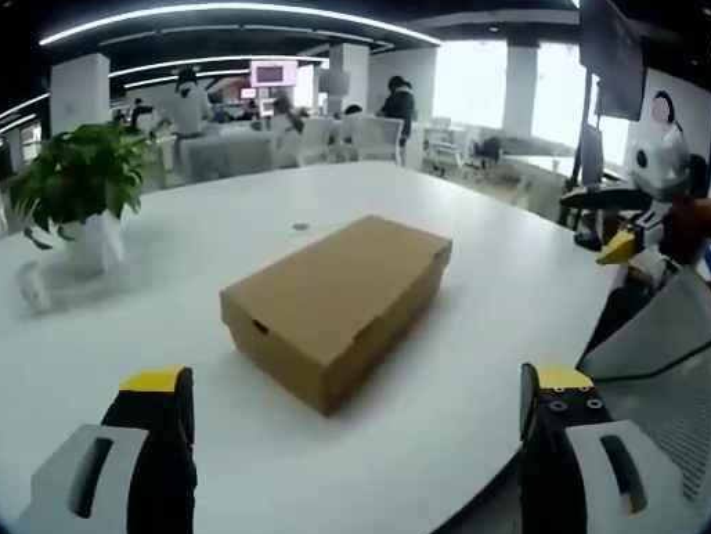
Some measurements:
the counter at (479, 336) camera distance	14.9 inches
camera-to-shoe box at (335, 305) distance	11.5 inches
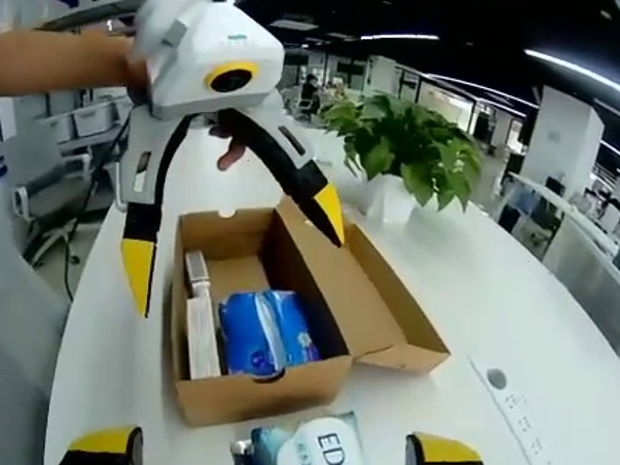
the open lid at (389, 303) camera distance	16.3 inches
camera-to-brown cardboard shoe box at (261, 392) distance	8.7 inches
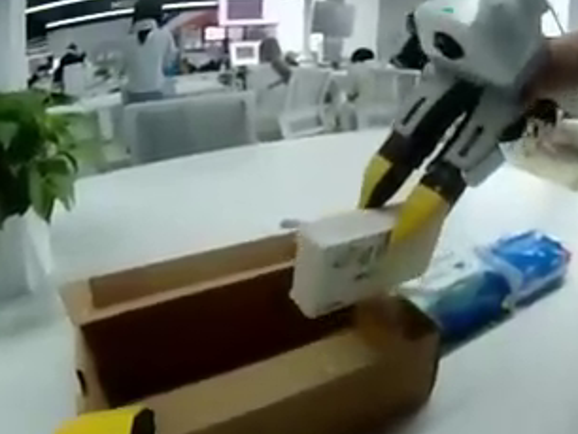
the brown cardboard shoe box at (252, 374) camera distance	15.0 inches
camera-to-spot at (265, 21) distance	130.1 inches
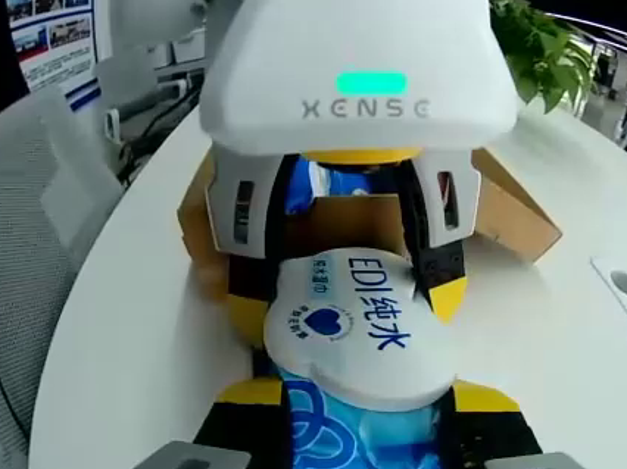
the potted plant at (540, 47) camera distance	14.2 inches
camera-to-open cardboard shoe box at (509, 209) distance	7.4 inches
